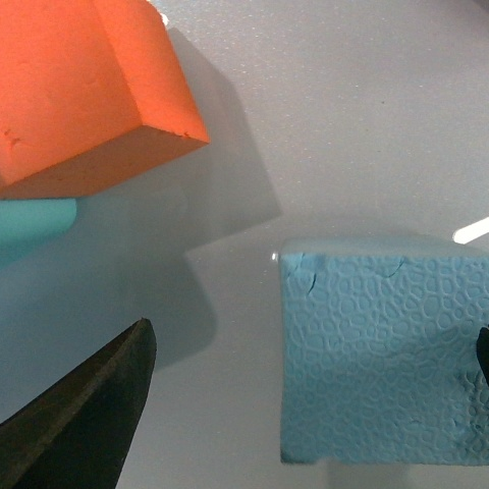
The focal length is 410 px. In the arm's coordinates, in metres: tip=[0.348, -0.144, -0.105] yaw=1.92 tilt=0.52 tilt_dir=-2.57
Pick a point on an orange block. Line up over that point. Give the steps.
Orange block: at (63, 92)
Where the gripper would land: (312, 336)
Gap right in the image: about -0.071 m
Gap up in the image: about 0.063 m
Image right, in the arm's axes = (cos(yaw), sin(yaw)) = (cos(1.92), sin(1.92)) = (-0.342, 0.940)
Image up, in the arm's axes = (-sin(yaw), cos(yaw)) = (-0.940, -0.342)
Move = gap right * image right + gap up * image up = -0.071 * (-0.342, 0.940) + 0.063 * (-0.940, -0.342) = (-0.035, -0.088) m
Goal = tip + move = (0.348, -0.144) + (-0.035, -0.088) = (0.313, -0.232) m
Length of the move = sqrt((-0.035)^2 + (-0.088)^2) = 0.095 m
Lined up before the move (within 0.02 m)? 0.095 >= 0.02, so no
